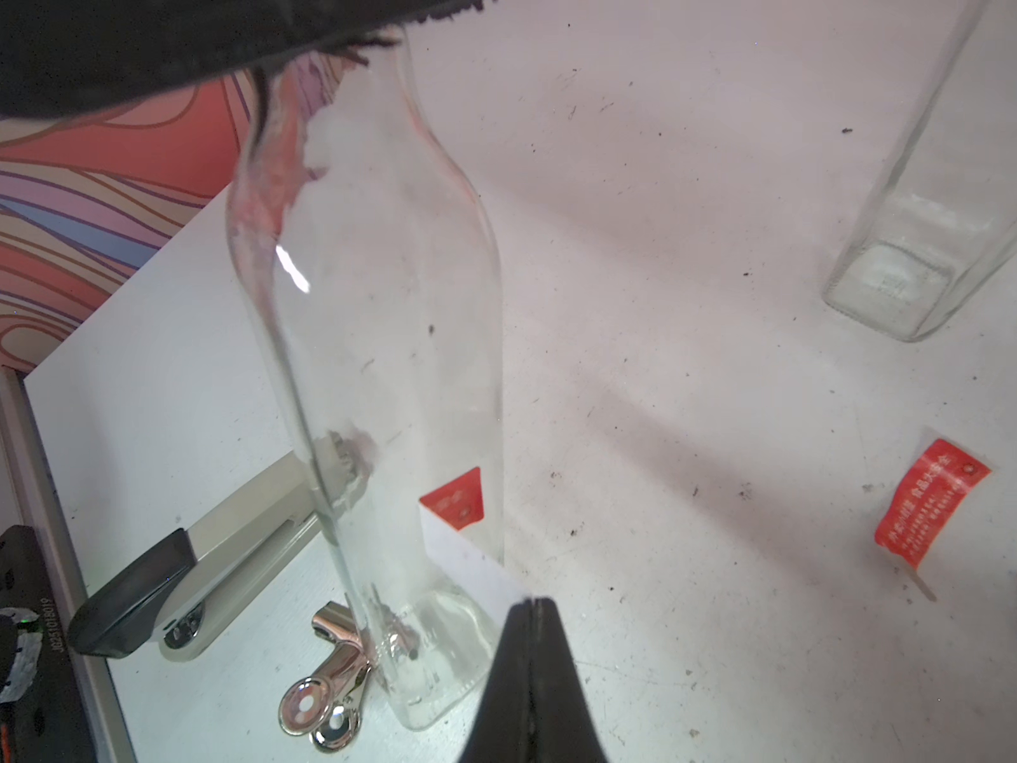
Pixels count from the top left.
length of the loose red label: 2.2 in.
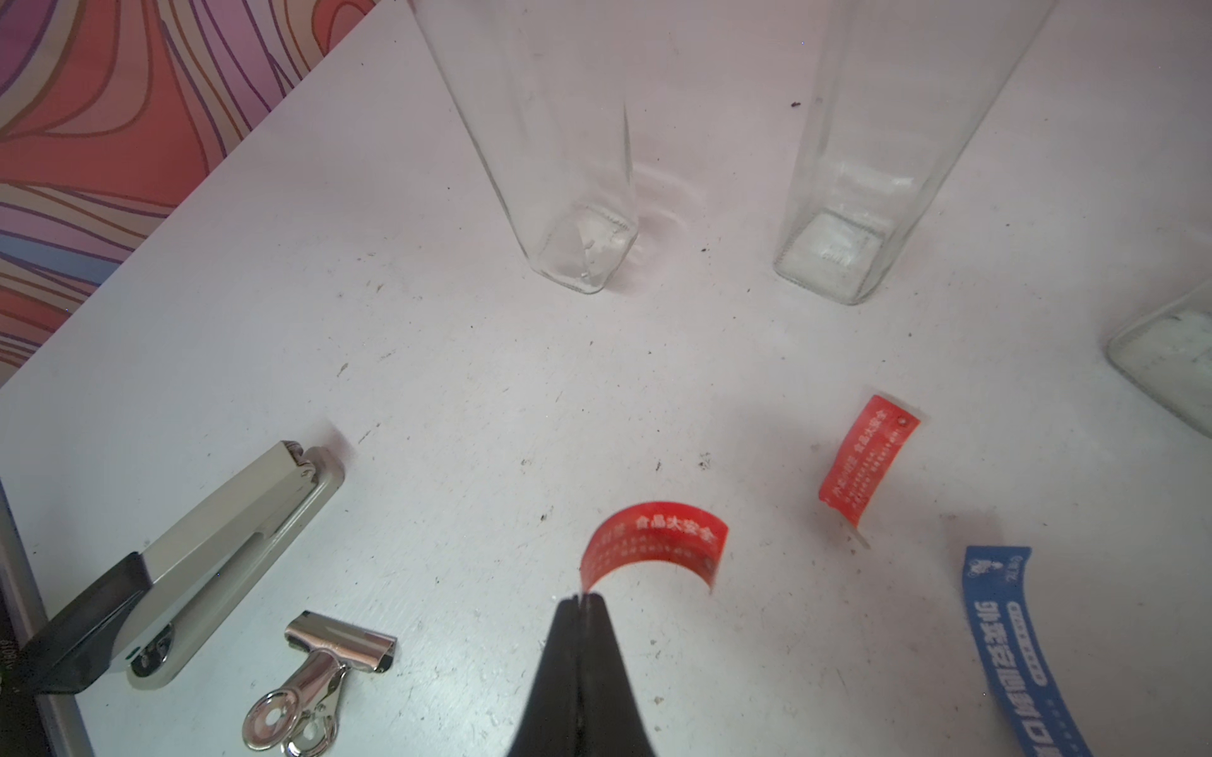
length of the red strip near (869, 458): 2.2 in.
